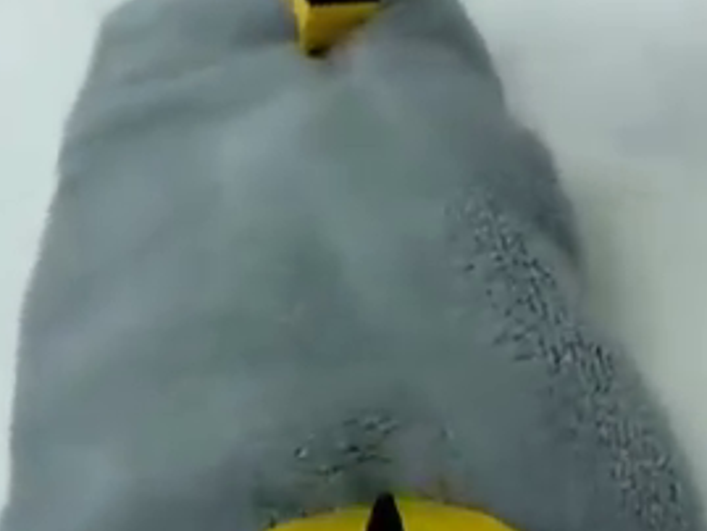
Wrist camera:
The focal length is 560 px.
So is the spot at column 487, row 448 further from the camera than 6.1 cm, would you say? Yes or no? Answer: Yes.
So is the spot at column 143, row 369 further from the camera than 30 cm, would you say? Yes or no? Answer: No.
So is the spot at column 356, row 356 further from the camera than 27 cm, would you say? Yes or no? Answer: No.
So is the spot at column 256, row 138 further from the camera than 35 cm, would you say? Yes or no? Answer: No.
